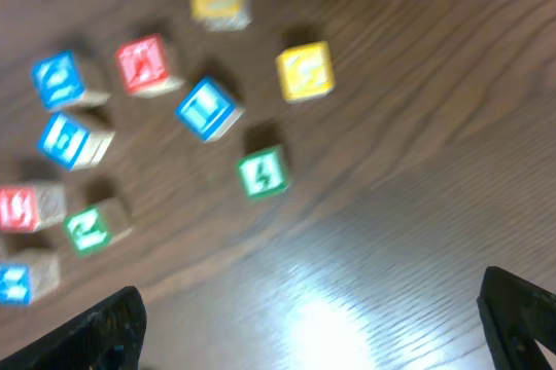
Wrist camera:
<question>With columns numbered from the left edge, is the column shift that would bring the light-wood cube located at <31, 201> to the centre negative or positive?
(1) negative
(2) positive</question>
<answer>2</answer>
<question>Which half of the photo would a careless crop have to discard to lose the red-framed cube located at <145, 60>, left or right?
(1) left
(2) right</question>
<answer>1</answer>
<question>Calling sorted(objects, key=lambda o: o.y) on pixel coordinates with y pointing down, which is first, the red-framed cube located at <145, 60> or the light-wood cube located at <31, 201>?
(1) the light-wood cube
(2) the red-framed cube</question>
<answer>2</answer>
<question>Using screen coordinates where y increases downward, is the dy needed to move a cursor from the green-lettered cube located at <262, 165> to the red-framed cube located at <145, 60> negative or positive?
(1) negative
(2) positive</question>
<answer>1</answer>
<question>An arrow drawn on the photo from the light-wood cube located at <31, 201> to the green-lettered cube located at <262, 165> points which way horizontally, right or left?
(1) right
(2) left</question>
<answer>1</answer>
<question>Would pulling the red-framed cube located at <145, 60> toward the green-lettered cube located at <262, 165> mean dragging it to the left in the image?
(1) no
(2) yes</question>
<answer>1</answer>
